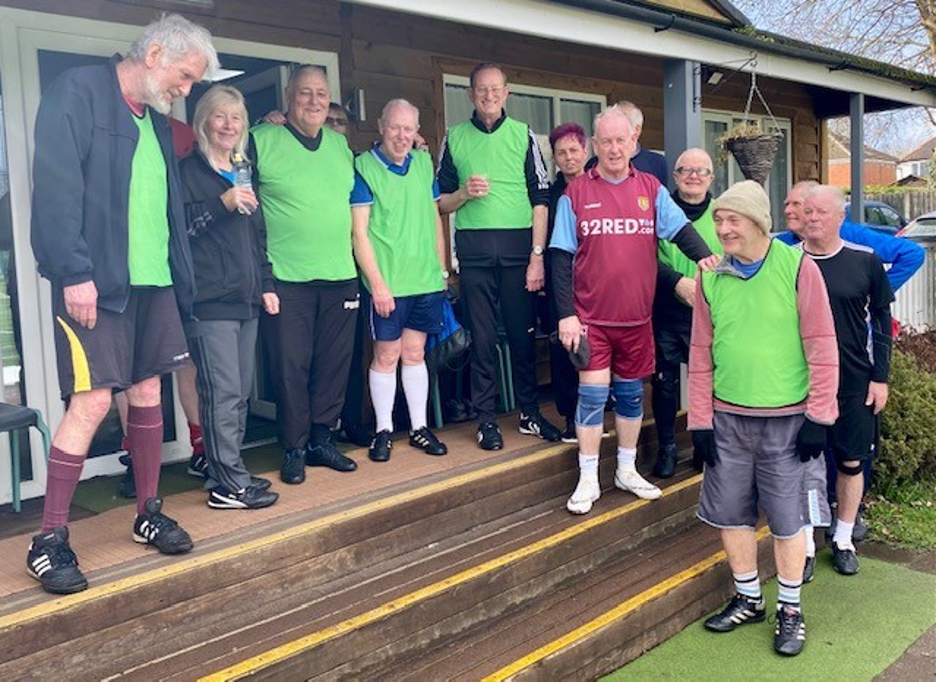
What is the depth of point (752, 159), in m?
5.078
